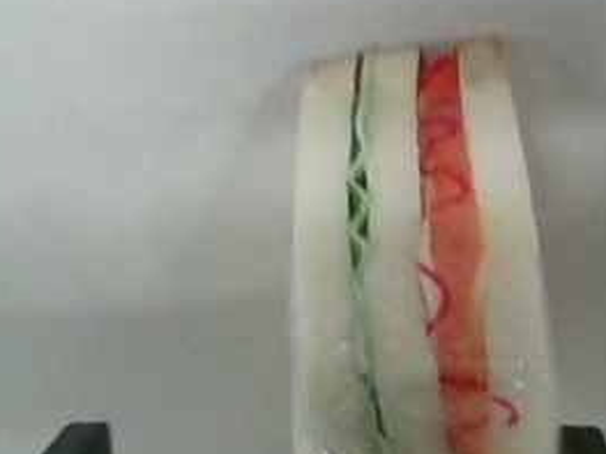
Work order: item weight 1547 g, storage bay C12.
(1) From the camera, how far is the surface at [404, 399]? Answer in m. Digits only.
Solution: 0.176
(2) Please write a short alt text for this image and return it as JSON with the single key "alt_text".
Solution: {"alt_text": "A layered white-bread sandwich with green and orange-red fillings on a plain grey surface"}
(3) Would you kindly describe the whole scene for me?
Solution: A slim sandwich-shaped item stands out against a plain, pale grey surface, with white bread-like layers separated by a wavy green strip and an orange-red strip marked with red squiggles. Dark tips, probably parts of the gripper, show at the two lower corners. The image is slightly blurry and the rest of the surface looks empty.
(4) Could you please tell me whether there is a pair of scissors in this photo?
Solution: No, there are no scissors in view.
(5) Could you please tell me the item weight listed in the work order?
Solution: 1547 g
(6) Depth check: which is nearer the camera, the sandwich @ [425, 293] or the surface at [275, 10]?
Solution: sandwich @ [425, 293]
(7) Estimate the real-world distance between the sandwich @ [425, 293] and the surface at [226, 351]. Answer in m. Digits only.
Solution: 0.083
